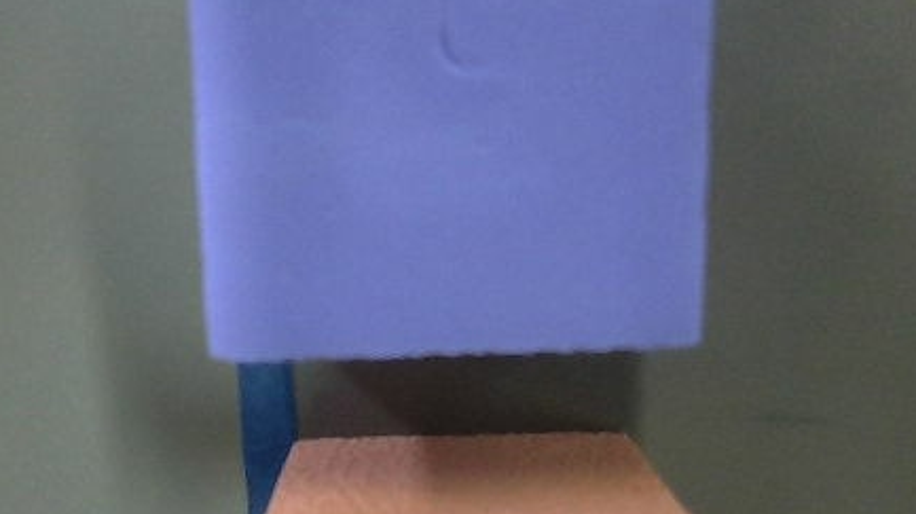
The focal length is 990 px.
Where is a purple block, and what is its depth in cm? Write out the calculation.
Location: (451, 81)
Edge pixels: (197, 125), (707, 125)
Size in pixels = 707 − 197 = 510 px
Real size ≈ 5.8 cm
Depth = focal length × real size ÷ size in pixels = 990 × 5.8 ÷ 510 = 11.3 cm
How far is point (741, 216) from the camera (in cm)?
17.6
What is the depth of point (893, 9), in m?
0.17
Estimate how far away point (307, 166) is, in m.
0.11
